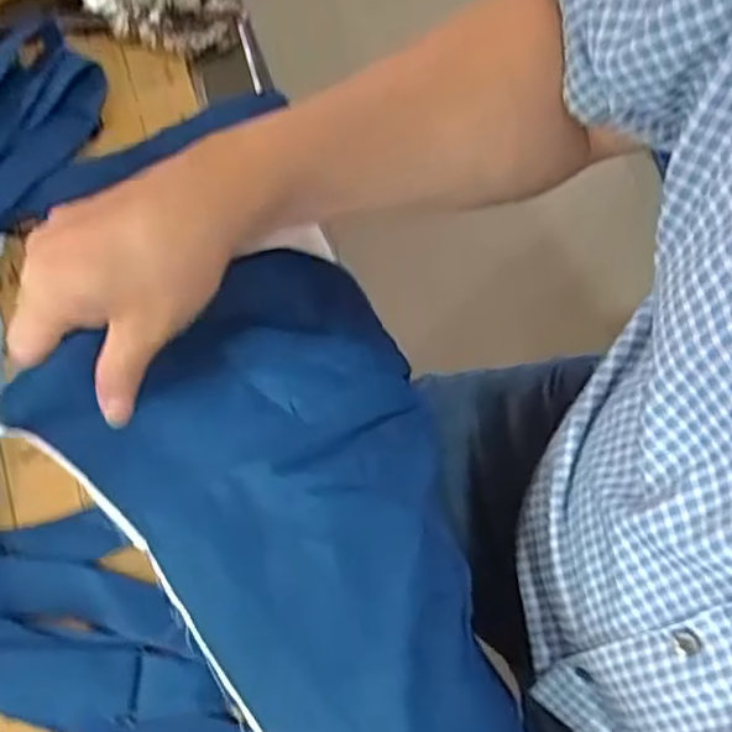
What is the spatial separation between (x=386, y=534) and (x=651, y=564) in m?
0.120

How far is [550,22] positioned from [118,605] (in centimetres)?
33.2

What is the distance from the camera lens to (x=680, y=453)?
28.5cm

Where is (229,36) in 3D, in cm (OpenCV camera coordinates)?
(-7.8, -18.5, 48.2)

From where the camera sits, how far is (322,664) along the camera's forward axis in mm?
320

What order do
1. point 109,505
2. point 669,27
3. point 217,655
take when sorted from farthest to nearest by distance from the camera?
point 109,505 > point 217,655 > point 669,27

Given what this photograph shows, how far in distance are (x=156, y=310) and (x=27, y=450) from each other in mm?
106

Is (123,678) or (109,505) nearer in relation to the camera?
(123,678)

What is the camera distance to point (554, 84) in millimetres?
389

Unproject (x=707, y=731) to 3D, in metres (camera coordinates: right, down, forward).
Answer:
(0.137, 0.146, 0.269)

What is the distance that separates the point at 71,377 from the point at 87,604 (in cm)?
10.6

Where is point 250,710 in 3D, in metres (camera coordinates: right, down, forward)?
(-0.051, 0.152, 0.308)

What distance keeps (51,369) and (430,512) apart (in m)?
0.193

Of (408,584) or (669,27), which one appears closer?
(669,27)

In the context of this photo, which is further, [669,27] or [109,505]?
[109,505]

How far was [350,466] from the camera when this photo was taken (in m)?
0.357

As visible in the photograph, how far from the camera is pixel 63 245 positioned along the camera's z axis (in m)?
0.332

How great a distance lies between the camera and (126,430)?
0.366 meters

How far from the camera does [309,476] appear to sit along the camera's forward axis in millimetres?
347

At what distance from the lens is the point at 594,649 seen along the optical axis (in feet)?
1.039

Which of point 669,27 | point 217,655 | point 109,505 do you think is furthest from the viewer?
point 109,505

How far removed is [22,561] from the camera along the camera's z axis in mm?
339

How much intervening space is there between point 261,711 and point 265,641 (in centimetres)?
3.1
